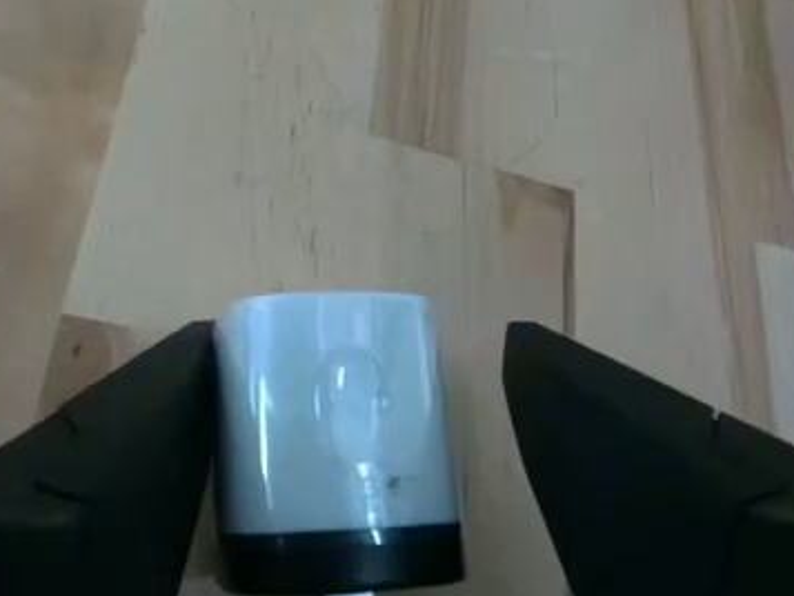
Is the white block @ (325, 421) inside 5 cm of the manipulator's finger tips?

Yes.

